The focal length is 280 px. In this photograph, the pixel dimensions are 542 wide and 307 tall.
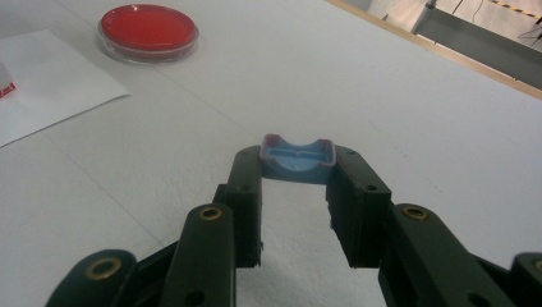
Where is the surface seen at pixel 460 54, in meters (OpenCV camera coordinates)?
(0.982, -0.509, 1.423)

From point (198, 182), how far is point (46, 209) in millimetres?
73

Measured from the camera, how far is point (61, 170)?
0.486ft

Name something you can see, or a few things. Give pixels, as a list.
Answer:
- blue cap (297, 159)

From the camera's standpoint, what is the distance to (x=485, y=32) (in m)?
1.33

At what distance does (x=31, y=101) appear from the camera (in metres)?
0.17

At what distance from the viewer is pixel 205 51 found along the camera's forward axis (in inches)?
9.95

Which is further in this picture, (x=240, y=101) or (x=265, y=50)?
(x=265, y=50)

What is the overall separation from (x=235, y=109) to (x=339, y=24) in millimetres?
228

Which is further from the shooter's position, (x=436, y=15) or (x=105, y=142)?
(x=436, y=15)

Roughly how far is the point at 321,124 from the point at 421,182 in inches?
3.26

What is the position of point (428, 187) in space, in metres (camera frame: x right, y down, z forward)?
(0.112, 0.024, 0.196)

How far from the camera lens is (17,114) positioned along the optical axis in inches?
6.54

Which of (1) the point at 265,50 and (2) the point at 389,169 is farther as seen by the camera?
(1) the point at 265,50

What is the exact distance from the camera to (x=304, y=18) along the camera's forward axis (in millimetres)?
346

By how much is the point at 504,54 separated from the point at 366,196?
1741 mm

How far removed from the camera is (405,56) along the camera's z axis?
1.088 ft

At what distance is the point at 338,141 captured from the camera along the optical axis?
209 millimetres
